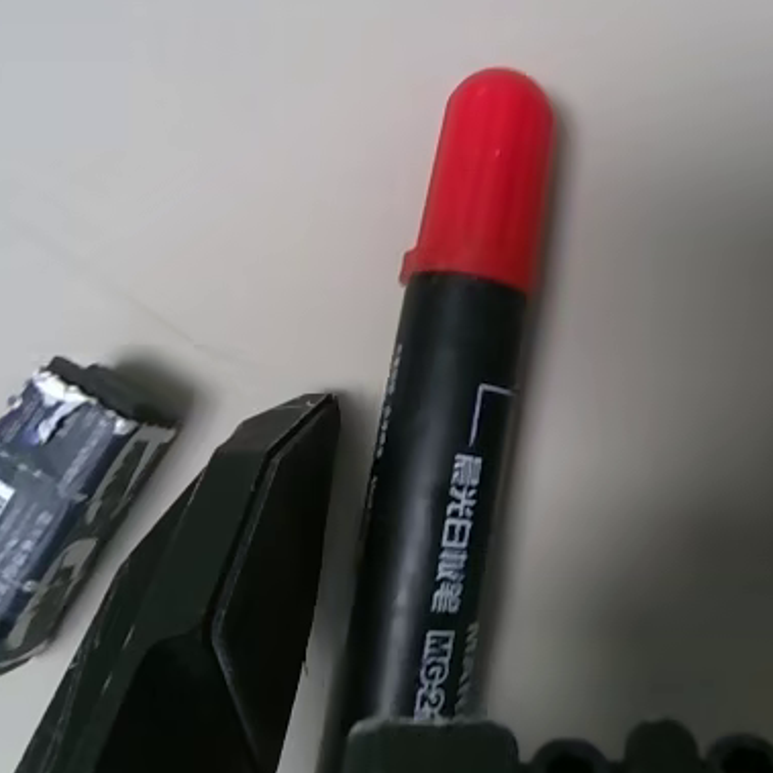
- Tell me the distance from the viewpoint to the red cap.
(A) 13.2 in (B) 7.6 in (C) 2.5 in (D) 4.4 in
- D
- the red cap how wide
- 0.7 in.
